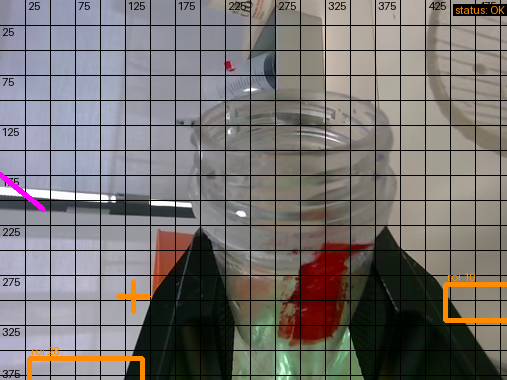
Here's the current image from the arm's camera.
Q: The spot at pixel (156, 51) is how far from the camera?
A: 74.5 centimetres
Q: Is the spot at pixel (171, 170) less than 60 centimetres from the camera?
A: nope
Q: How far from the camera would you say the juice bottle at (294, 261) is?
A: 5.7 centimetres
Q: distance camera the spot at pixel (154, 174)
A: 71.6 centimetres
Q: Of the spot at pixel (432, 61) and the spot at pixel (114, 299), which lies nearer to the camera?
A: the spot at pixel (432, 61)
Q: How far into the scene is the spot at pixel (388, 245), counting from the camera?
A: 6.7 centimetres
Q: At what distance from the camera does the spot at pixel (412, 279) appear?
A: 6.1 centimetres
